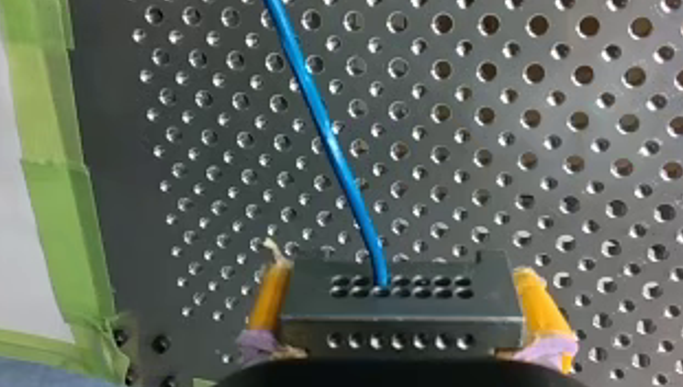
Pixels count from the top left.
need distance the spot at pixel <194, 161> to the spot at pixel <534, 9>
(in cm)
The actual distance between the spot at pixel <194, 161> and the spot at pixel <534, 9> is close to 18.7cm.

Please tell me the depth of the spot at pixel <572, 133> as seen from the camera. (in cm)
In camera coordinates, the spot at pixel <572, 133> has a depth of 28.1cm.

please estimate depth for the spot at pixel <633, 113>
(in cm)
The camera is separated from the spot at pixel <633, 113> by 27.0cm.

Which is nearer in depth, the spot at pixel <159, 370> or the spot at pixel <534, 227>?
Looking at the spot at pixel <159, 370> and the spot at pixel <534, 227>, the camera sits closer to the spot at pixel <534, 227>.

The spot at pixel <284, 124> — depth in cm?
From the viewpoint of this photo, the spot at pixel <284, 124> is 32.5cm away.

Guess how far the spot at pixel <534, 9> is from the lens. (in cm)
In camera coordinates, the spot at pixel <534, 9> has a depth of 26.6cm.

